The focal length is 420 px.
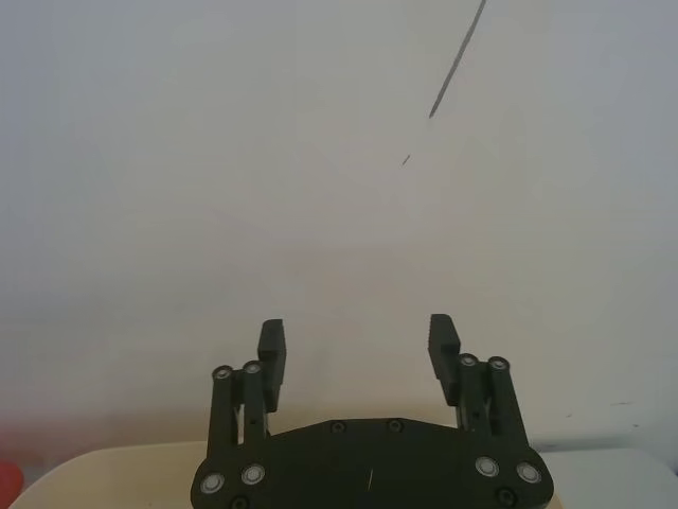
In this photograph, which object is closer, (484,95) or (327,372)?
(484,95)

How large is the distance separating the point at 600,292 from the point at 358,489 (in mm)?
263

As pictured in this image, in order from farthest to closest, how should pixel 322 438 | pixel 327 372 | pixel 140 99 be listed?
pixel 327 372, pixel 140 99, pixel 322 438

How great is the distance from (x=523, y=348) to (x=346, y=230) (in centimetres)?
18.0

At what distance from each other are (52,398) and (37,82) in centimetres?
21.1

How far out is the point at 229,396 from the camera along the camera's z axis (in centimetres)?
13.3

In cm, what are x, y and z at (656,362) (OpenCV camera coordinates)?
(26.9, 9.2, 35.2)

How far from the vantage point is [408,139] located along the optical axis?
20.6cm

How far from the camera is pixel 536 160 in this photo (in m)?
0.224

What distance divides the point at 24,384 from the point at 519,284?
0.327m

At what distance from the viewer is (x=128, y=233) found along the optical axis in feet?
0.676

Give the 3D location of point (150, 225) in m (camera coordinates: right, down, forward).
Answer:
(-0.094, -0.014, 0.204)

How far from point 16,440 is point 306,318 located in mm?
242

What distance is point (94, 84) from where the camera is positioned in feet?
0.563

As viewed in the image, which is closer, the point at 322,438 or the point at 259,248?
the point at 322,438

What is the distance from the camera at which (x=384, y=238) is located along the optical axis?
229mm

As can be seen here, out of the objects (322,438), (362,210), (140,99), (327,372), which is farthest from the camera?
(327,372)

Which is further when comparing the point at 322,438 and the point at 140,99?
the point at 140,99

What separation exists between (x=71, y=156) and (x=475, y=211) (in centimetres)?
20.1

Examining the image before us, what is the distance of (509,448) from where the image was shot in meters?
0.105

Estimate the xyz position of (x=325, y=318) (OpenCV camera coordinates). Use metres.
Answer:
(-0.009, 0.040, 0.257)

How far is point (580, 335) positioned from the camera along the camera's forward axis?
1.026ft

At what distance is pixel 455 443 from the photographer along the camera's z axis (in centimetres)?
10.6
